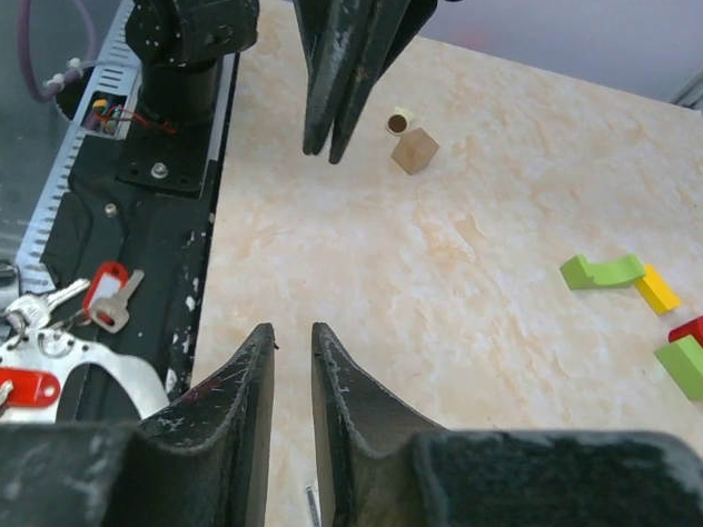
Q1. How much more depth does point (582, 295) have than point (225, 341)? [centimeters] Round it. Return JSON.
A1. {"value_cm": 15}

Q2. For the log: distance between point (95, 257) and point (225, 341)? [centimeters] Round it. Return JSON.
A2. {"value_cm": 11}

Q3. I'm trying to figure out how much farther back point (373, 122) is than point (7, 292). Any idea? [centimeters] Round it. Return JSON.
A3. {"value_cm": 23}

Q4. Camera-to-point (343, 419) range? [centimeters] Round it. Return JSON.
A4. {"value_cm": 8}

